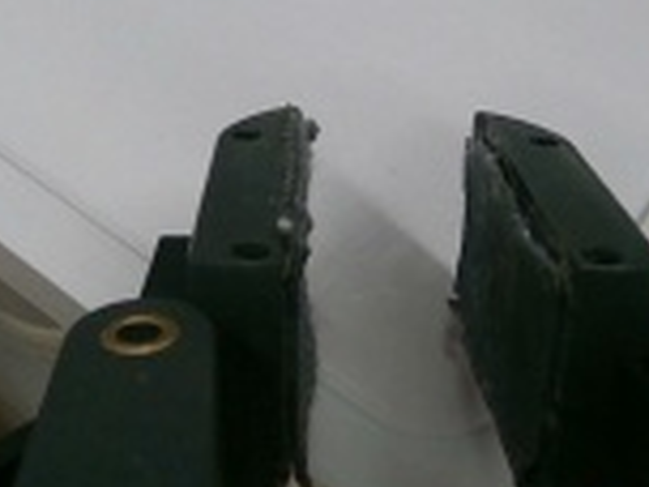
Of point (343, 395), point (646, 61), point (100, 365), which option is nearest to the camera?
point (100, 365)

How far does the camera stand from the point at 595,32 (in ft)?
0.38

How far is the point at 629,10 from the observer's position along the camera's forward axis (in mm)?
118

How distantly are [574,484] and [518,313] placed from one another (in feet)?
0.05

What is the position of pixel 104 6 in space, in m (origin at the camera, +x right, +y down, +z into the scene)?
(-0.030, -0.033, 0.124)

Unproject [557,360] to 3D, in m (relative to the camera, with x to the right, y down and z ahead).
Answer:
(0.018, 0.009, 0.074)

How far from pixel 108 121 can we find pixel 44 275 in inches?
0.87

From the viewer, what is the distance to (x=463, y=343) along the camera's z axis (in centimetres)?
9.6

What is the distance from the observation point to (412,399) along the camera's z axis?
0.304ft

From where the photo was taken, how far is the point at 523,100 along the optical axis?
10.9 centimetres

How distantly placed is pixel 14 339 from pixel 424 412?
206 mm

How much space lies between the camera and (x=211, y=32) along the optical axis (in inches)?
4.70

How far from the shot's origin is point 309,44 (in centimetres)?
11.6

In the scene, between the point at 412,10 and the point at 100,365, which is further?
the point at 412,10

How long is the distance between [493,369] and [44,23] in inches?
2.98

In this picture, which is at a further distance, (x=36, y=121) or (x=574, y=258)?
(x=36, y=121)

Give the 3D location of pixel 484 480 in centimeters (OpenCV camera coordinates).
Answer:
(1.5, 2.2, 8.8)

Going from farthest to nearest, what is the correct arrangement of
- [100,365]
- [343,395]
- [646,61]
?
[646,61]
[343,395]
[100,365]

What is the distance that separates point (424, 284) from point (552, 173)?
21mm

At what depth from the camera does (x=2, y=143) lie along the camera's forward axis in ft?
0.35

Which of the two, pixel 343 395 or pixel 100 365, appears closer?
pixel 100 365

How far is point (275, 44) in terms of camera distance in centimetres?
11.7

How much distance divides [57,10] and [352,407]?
70 mm
